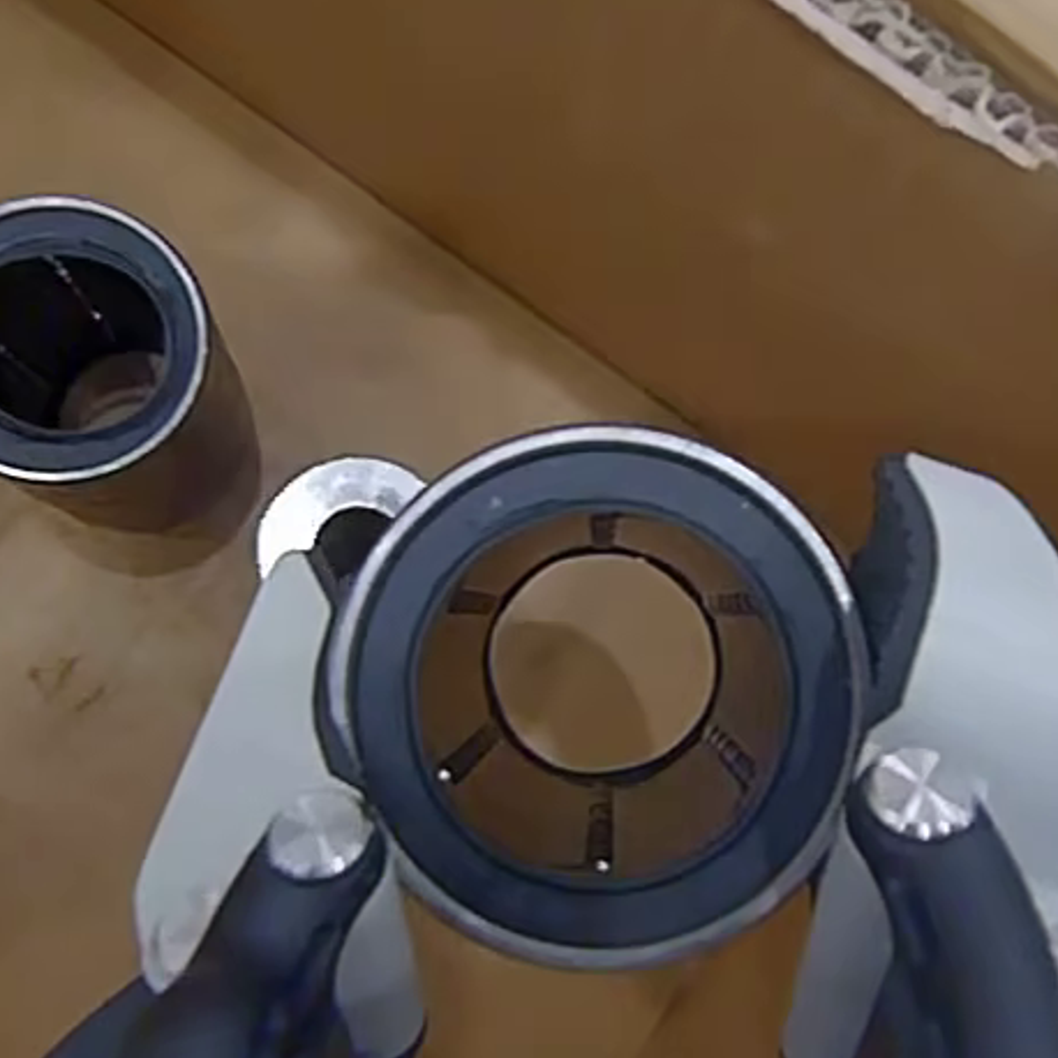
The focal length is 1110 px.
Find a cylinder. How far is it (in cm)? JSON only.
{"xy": [61, 343], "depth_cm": 22.1}
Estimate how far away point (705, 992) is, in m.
0.253
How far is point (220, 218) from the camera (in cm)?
26.4
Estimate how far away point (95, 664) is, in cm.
24.7
